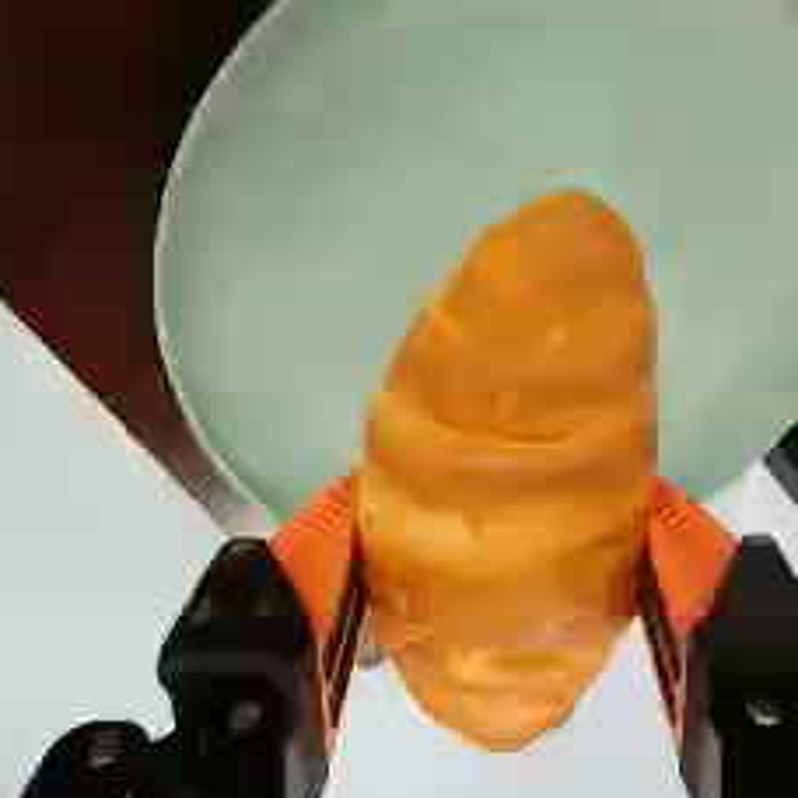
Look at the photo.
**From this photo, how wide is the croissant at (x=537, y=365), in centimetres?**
Maybe 5.7 centimetres.

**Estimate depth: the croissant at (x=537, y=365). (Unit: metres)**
Its depth is about 0.149 metres.

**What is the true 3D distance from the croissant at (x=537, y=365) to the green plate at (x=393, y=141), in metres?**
About 0.135 metres apart.

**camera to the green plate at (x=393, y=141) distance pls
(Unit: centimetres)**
It's about 26.1 centimetres away.

